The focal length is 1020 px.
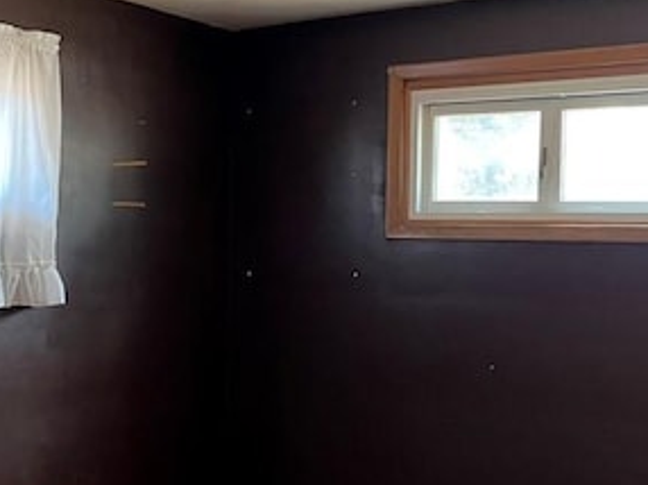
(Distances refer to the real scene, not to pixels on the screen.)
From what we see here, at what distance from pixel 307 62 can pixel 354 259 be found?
854 mm

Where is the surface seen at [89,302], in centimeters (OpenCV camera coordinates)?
(-88, 23, 375)

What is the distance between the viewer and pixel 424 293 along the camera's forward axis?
158 inches

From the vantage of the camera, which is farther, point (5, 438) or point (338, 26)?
point (338, 26)

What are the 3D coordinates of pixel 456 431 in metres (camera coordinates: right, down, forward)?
(0.51, 0.73, 3.95)

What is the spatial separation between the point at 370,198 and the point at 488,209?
478 millimetres

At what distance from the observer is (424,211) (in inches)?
161

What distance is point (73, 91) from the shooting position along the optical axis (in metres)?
3.67

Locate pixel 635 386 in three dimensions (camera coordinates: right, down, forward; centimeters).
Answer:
(108, 51, 363)

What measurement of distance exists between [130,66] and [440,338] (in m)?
1.60

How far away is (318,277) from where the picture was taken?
14.0ft

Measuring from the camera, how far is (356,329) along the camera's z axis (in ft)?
13.7

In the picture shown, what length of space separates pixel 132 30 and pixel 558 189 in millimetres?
1727

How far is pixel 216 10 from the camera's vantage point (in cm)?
406

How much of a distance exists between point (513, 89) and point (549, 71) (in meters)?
0.15

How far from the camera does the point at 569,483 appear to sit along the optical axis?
3.74m

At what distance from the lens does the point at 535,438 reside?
12.5ft

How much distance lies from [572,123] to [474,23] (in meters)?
0.52

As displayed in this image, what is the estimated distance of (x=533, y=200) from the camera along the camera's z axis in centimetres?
389
